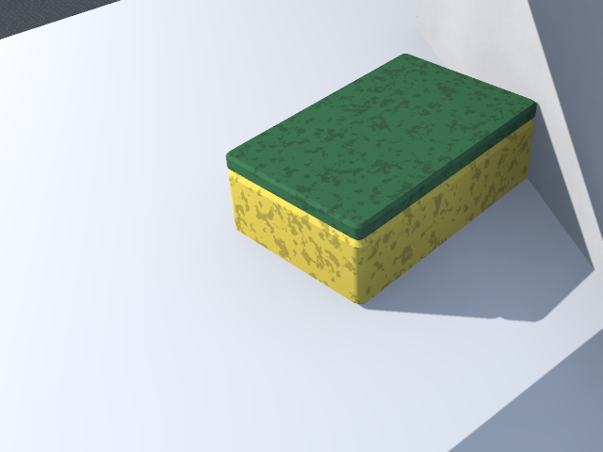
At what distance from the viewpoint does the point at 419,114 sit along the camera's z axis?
0.283 metres

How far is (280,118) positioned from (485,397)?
164 mm

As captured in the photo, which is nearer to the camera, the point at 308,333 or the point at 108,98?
the point at 308,333

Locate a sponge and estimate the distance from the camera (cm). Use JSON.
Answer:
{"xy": [380, 172], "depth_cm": 25.8}

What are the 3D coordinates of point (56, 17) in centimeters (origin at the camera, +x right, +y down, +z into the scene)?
(-76.6, -65.2, 261.2)

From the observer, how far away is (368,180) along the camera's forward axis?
0.837 feet

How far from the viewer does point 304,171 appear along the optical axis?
261 mm

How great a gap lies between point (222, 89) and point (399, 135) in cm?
12.3

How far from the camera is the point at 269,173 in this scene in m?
0.261

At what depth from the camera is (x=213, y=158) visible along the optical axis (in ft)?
1.080

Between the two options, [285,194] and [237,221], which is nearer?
[285,194]

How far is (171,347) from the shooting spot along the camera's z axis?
0.250 meters

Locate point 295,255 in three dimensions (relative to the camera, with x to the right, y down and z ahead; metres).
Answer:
(-0.002, 0.010, 0.269)

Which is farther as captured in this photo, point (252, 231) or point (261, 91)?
point (261, 91)

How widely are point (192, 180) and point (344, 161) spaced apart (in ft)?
0.254

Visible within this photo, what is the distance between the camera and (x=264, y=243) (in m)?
0.280

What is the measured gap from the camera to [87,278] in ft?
0.910

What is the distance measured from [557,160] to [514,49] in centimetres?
4.6
